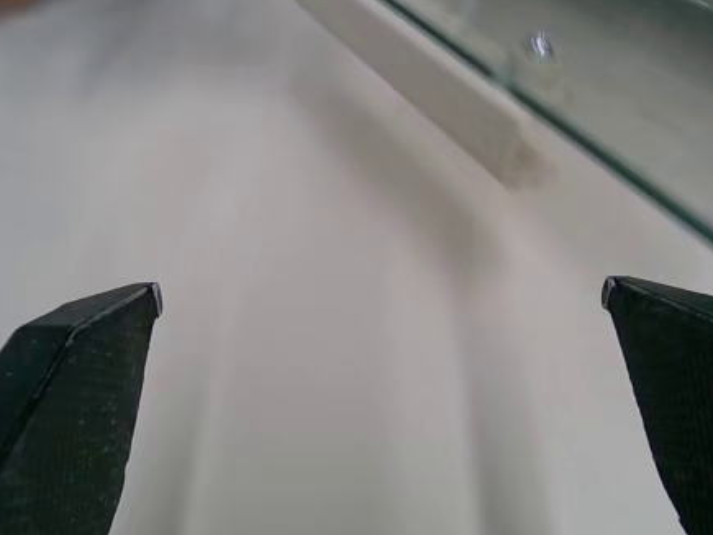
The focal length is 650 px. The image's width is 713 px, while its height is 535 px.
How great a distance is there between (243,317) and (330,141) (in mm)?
84

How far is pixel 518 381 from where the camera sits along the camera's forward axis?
0.570 ft

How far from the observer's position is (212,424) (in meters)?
0.180

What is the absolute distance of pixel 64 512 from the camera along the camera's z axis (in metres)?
0.069

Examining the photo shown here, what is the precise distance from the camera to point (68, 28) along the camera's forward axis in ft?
1.131

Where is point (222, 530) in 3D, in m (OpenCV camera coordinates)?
(-0.033, 0.064, 0.160)

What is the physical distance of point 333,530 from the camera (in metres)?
0.157

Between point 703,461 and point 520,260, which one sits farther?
point 520,260

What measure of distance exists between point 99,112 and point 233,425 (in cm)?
17.8

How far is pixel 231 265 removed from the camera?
0.716 ft

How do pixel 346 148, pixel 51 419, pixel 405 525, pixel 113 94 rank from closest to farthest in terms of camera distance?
pixel 51 419 < pixel 405 525 < pixel 346 148 < pixel 113 94

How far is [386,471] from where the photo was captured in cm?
16.5

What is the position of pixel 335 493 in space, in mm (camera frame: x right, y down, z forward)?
(-5, 56, 163)

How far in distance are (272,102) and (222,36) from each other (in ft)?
0.224

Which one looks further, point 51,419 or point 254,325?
point 254,325

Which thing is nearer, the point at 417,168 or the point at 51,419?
the point at 51,419

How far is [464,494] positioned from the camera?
0.517ft

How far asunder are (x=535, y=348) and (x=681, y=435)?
0.098 metres

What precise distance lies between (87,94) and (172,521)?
0.215 m

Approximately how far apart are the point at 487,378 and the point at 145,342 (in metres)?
0.105

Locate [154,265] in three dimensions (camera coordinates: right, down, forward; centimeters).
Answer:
(-6.9, -0.1, 22.3)

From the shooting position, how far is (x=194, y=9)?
339 millimetres

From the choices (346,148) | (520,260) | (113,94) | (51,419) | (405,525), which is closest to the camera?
(51,419)
